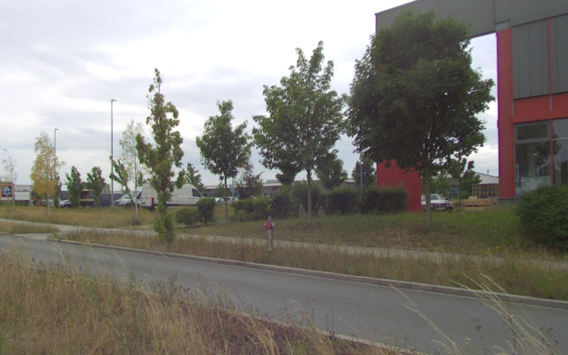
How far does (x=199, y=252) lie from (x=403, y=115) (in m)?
7.80

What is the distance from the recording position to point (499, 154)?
74.4ft

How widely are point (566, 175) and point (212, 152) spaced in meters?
17.8

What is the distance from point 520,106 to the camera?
71.8 ft

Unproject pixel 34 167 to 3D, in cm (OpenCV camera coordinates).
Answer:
(-2135, -84, 3596)

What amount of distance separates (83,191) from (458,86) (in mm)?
44234

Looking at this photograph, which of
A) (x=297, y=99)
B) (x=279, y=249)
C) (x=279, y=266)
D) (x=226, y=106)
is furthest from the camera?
(x=226, y=106)

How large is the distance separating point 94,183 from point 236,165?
2622cm

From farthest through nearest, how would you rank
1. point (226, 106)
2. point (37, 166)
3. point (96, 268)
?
point (37, 166)
point (226, 106)
point (96, 268)

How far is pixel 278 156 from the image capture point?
18.7 m

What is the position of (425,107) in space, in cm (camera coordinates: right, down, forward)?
(453, -218, 1486)

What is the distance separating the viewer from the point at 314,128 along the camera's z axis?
1937 centimetres

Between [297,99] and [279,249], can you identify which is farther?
[297,99]

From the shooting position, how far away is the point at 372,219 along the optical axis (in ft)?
65.8

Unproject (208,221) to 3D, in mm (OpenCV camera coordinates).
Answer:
(-4274, 2439, 24455)

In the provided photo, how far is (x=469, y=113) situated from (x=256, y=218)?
13054mm

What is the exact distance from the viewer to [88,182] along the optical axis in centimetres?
4299

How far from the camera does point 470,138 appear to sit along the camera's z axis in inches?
594

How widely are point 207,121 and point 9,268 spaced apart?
16.4m

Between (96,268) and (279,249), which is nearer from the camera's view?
(96,268)

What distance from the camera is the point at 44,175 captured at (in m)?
35.9

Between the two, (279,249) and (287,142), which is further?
(287,142)

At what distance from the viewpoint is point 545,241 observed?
1413cm
